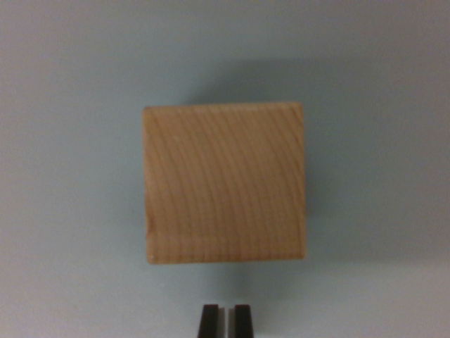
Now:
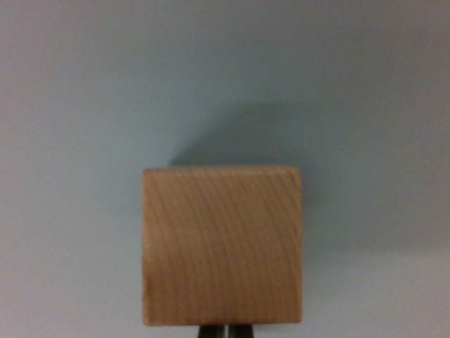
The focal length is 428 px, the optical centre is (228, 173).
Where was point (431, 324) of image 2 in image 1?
[431, 71]
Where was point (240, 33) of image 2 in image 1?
out of view
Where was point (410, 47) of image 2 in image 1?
out of view
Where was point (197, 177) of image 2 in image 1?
moved
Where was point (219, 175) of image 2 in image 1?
moved
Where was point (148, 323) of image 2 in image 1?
moved
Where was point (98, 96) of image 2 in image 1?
out of view
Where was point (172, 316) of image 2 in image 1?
moved
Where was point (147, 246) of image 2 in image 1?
moved
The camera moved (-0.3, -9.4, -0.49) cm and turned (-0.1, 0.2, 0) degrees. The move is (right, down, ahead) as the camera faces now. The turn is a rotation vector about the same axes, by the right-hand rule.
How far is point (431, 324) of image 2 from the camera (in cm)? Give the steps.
In image 1: (431, 71)
Lens distortion: small
Corrected for the turn = (431, 71) rotated by (0.1, -0.2, 0) degrees = (429, 70)
Disparity in y = 70 − 324 = -254 px
Pixels from centre = 70 − 173 = -103 px
Depth = (focal length × move down − pixels from centre × move ahead) / disparity = (428 × (-9.4) − (-103) × (-0.49)) / (-254) = (-4023.2 − 50.47) / (-254) = -4073.67 / (-254) = 16.0 cm
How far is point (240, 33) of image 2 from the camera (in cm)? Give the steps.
In image 1: out of view, so can't triangulate
Depth ≈ 15.5 cm
